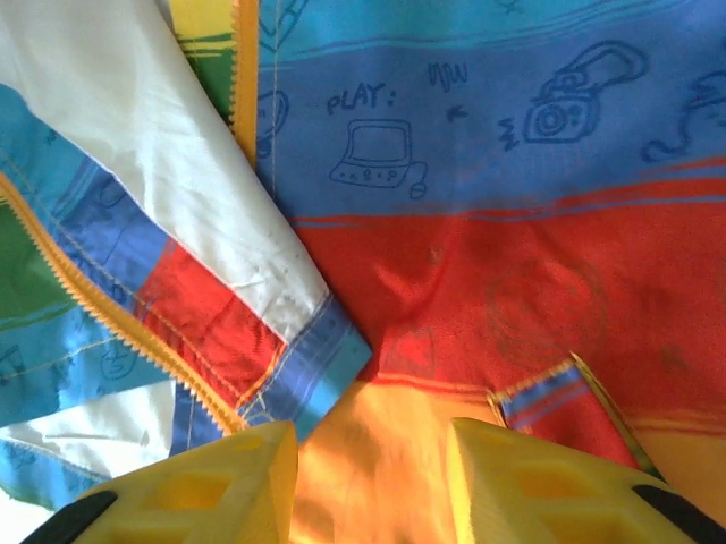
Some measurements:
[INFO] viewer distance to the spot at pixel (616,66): 110 millimeters.
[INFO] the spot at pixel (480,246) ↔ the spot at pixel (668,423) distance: 63 millimeters.
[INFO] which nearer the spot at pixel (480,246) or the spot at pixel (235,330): The spot at pixel (480,246).
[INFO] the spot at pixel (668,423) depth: 108 millimeters.
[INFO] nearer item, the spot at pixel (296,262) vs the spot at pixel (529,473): The spot at pixel (529,473).
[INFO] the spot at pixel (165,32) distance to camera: 148 millimeters.
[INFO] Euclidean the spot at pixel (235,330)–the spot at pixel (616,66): 133 millimeters.
